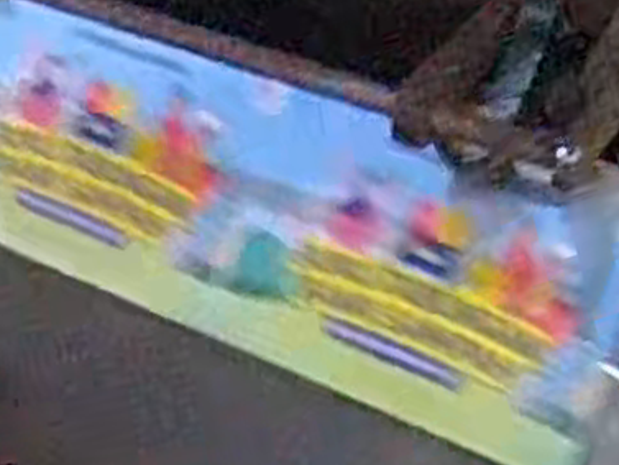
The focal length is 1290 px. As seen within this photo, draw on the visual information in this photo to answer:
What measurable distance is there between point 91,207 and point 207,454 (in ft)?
0.674

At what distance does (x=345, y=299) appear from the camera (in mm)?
512

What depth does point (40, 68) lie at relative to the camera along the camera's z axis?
0.560 meters

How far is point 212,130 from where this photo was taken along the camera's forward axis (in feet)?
1.751

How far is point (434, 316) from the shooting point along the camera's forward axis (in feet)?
1.629

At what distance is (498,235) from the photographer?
488 millimetres

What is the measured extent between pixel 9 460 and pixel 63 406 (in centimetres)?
4.3

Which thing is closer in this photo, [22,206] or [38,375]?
[22,206]

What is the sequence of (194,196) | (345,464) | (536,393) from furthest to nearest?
1. (345,464)
2. (194,196)
3. (536,393)

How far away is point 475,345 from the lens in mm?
489

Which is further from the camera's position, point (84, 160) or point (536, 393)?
point (84, 160)

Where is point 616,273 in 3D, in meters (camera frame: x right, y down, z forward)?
(0.112, 0.015, 0.473)

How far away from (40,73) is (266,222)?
4.97 inches

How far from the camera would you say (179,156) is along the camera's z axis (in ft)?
1.772

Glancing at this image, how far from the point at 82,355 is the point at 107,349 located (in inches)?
0.58

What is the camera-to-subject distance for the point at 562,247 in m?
0.480

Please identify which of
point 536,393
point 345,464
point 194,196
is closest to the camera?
point 536,393

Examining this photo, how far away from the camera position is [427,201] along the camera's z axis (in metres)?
0.498

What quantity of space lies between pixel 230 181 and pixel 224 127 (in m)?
0.023

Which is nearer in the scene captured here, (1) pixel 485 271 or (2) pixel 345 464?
(1) pixel 485 271

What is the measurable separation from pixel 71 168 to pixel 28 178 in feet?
0.072

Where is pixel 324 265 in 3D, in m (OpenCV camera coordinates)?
(0.006, 0.013, 0.515)

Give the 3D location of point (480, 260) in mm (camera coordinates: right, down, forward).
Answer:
(64, 10, 490)
